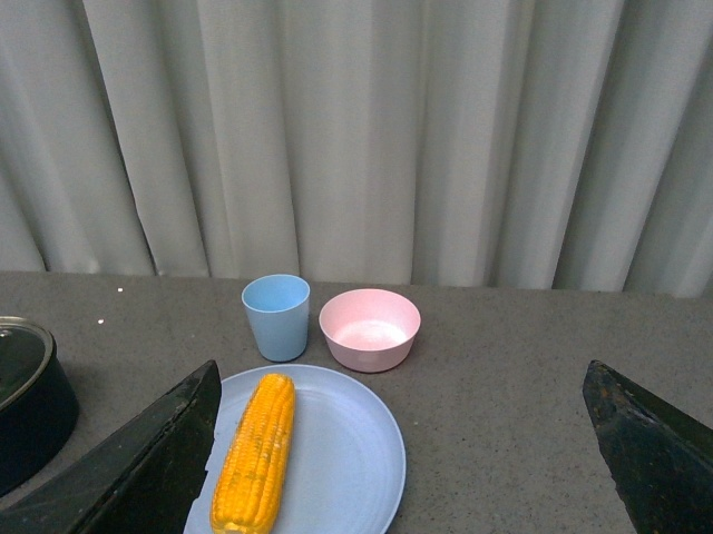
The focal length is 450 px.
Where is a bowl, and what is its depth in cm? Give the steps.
Position in the image: (370, 327)
Opposite edges: (321, 330), (418, 330)
Size in the image = 418 − 321 = 97 px
Physical size ≈ 11.5 cm
Depth = focal length × physical size ÷ size in the image = 450 × 11.5 ÷ 97 = 53.4 cm
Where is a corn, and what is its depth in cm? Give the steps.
Position in the image: (254, 454)
Opposite edges: (228, 450), (286, 461)
Size in the image = √((286 − 228)² + (461 − 450)²) = 59 px
Physical size ≈ 4.9 cm
Depth = focal length × physical size ÷ size in the image = 450 × 4.9 ÷ 59 = 37.4 cm
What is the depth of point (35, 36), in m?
0.513
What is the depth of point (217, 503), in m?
0.324
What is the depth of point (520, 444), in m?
0.426
